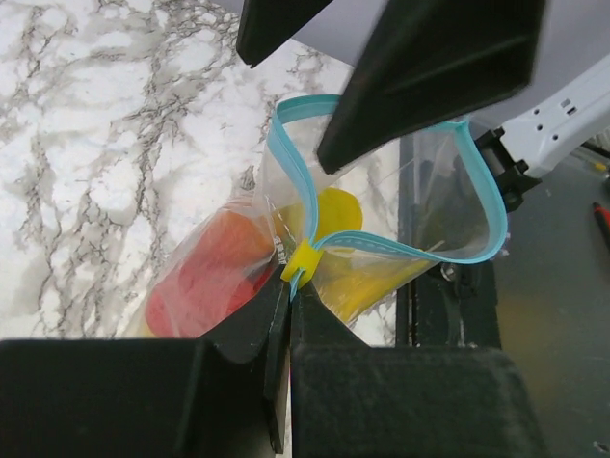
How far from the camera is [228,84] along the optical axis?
1.721 ft

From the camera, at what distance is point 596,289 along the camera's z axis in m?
0.59

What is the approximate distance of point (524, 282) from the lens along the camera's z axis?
21.15 inches

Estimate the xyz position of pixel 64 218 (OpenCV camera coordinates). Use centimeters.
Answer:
(-22.8, -1.0, 35.6)

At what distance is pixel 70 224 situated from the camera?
0.35 meters

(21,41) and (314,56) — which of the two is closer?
(21,41)

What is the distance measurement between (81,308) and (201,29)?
439 millimetres

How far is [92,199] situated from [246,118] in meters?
0.22

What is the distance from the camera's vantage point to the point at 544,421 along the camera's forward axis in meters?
0.43

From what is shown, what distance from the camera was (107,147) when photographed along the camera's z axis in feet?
1.34

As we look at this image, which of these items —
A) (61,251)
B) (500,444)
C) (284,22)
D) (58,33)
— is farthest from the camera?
(58,33)

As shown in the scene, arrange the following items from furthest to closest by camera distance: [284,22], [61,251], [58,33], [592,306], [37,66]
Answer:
[592,306] > [58,33] > [37,66] > [61,251] > [284,22]

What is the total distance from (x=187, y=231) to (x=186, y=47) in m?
0.29

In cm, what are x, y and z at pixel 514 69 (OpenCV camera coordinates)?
(7.3, -5.5, 13.0)

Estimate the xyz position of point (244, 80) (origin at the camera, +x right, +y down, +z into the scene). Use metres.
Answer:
(-0.087, -0.212, 0.540)

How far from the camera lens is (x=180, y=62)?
1.682 ft

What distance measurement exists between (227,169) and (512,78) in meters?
0.36

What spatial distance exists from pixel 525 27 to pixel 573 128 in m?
0.31

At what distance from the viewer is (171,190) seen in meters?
0.41

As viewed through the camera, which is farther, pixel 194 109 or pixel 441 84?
pixel 194 109

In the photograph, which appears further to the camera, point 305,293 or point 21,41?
point 21,41

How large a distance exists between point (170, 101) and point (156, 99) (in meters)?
0.02

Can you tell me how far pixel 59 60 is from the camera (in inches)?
17.44
